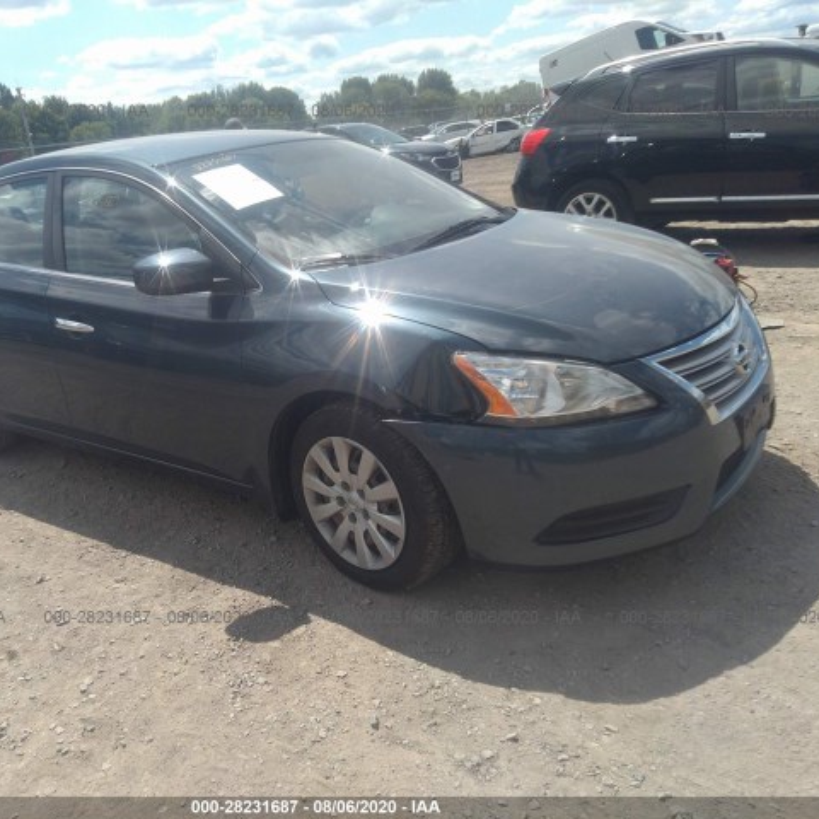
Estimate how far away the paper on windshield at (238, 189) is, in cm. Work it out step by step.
Edges: (192, 177), (283, 196)
Real span ≈ 39.0 cm
Span in pixels = √((283 − 192)² + (196 − 177)²) = 93 px
Focal length ≈ 890 px
Distance = focal length × real span / span in pixels = 890 × 39.0 / 93 = 373.2 cm
